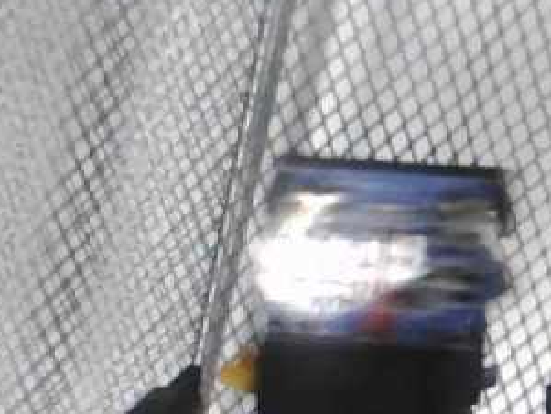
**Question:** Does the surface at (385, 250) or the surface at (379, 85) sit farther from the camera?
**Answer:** the surface at (379, 85)

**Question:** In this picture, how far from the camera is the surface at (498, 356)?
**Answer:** approx. 245 mm

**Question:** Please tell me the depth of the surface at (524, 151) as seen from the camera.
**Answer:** approx. 235 mm

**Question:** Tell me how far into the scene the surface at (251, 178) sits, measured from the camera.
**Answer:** approx. 252 mm

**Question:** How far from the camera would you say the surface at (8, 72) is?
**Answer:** approx. 256 mm

